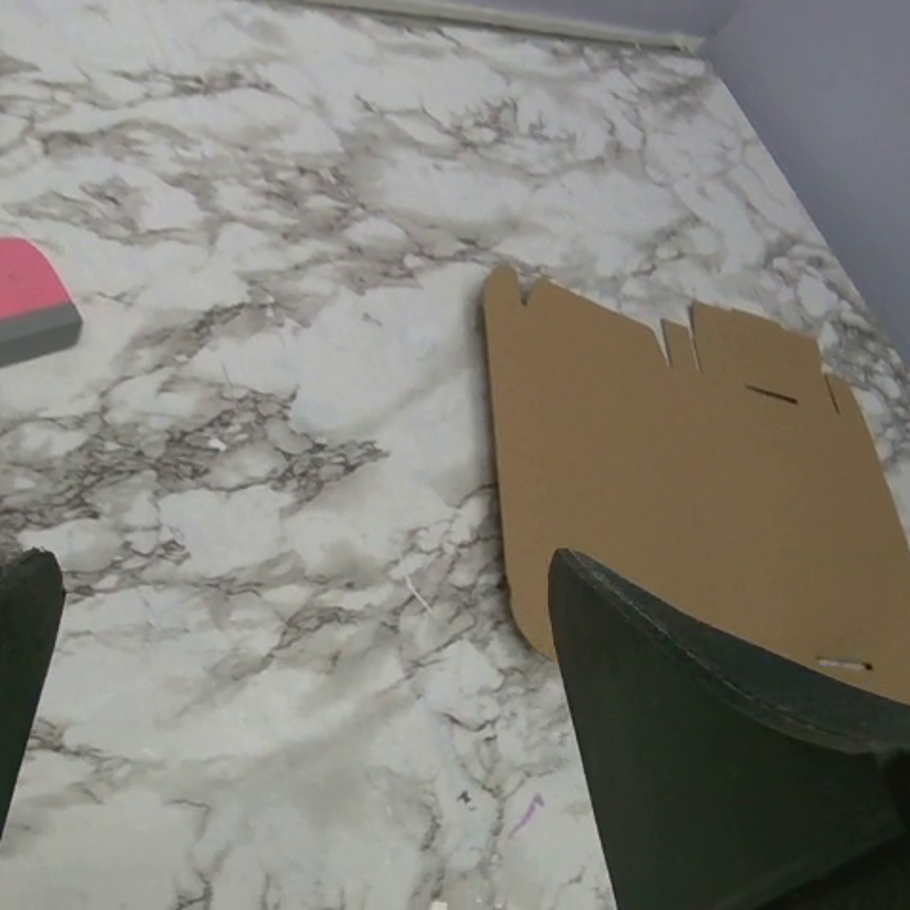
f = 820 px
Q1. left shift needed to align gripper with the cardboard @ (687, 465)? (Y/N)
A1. N.

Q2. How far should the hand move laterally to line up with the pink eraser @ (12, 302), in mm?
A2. 131 mm to the left.

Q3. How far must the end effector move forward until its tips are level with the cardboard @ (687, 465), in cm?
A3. 25.4 cm.

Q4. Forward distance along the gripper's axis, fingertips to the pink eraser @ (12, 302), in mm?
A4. 196 mm.

